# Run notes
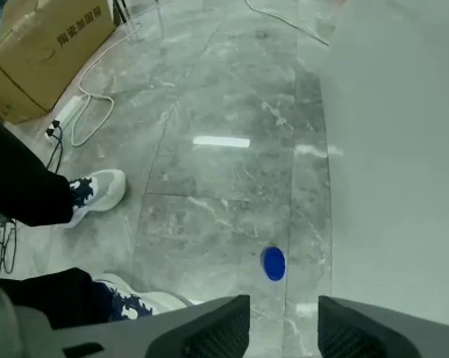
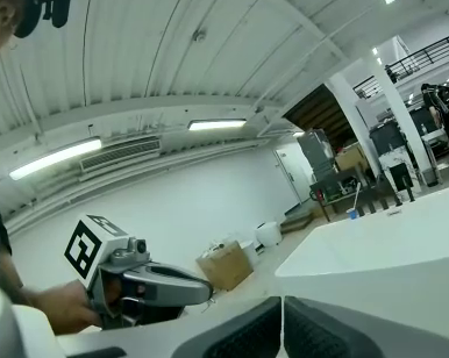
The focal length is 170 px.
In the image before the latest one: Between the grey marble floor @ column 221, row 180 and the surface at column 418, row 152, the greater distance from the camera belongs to the grey marble floor @ column 221, row 180.
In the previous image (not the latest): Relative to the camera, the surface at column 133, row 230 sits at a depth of 47.5 cm.
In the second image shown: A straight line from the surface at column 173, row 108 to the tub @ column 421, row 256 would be 289.3 cm long.
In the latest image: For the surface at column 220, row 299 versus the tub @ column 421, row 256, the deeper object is the surface at column 220, row 299.
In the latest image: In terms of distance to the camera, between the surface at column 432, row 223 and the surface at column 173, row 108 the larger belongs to the surface at column 173, row 108.
